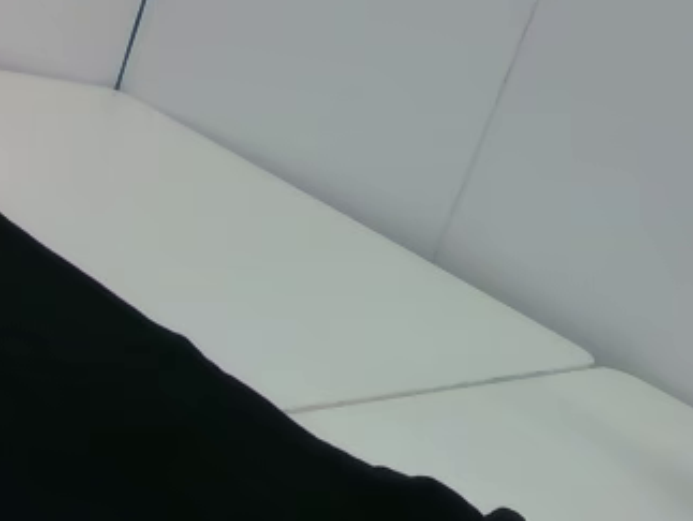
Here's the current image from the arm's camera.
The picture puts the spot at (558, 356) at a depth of 97 centimetres.
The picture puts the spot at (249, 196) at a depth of 108 centimetres.
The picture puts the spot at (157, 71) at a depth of 126 centimetres.
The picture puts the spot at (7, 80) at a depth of 114 centimetres.
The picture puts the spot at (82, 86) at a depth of 123 centimetres.
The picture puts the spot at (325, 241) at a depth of 103 centimetres.
